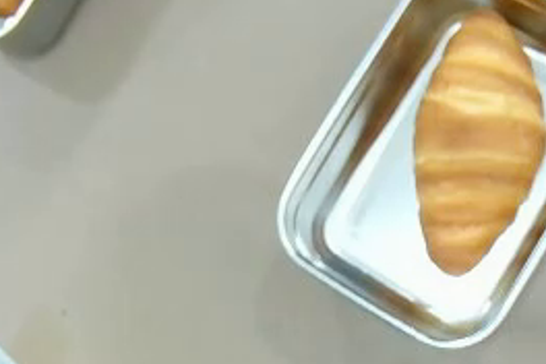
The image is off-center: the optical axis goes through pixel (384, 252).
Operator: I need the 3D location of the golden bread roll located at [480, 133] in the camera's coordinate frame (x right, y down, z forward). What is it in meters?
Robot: [0.049, -0.060, 0.371]
